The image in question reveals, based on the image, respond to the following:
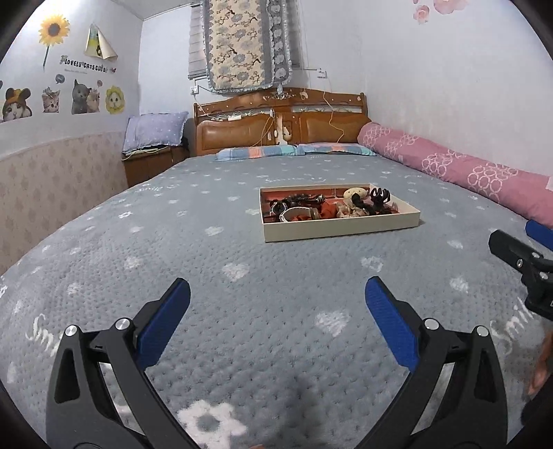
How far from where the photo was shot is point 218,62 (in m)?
1.649

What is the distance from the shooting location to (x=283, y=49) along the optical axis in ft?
5.272

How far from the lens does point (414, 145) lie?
3.676 ft

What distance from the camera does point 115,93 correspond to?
136.5cm

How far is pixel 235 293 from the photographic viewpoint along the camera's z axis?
0.820 ft

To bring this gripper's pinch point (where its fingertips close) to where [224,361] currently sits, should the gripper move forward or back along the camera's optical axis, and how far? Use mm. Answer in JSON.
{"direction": "forward", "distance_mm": 26}

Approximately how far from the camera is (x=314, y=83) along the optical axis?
1856mm

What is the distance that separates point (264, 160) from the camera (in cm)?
136.7

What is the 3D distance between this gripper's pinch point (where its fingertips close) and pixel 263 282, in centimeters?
14.8

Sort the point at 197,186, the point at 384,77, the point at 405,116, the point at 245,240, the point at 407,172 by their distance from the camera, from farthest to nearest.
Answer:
the point at 384,77 → the point at 405,116 → the point at 407,172 → the point at 197,186 → the point at 245,240

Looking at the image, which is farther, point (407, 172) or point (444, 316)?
point (407, 172)

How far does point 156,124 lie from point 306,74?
62.24 inches

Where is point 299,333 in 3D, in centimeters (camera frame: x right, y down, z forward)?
(2.3, 11.2, 18.9)

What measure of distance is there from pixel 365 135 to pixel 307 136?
0.548 m

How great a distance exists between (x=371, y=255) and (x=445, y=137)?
1227 mm

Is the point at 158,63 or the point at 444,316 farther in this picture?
the point at 158,63

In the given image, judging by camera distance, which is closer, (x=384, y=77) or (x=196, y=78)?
(x=384, y=77)

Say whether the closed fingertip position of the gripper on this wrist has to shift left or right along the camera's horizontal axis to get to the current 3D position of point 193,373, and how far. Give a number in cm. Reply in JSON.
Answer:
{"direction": "left", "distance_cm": 7.2}

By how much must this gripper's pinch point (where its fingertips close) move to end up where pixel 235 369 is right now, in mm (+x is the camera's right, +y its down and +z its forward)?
(-35, 93, 18)

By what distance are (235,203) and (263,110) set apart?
5.569ft

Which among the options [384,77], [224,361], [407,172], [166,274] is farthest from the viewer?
[384,77]

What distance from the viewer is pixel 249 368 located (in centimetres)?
15.1

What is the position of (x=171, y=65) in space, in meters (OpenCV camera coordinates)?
(-1.162, -1.717, 1.689)

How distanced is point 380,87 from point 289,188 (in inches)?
70.49

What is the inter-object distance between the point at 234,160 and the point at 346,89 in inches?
57.83

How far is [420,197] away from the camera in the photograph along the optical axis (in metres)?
0.556

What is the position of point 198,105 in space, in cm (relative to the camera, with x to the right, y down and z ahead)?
(-80.5, -118.8, 187.8)
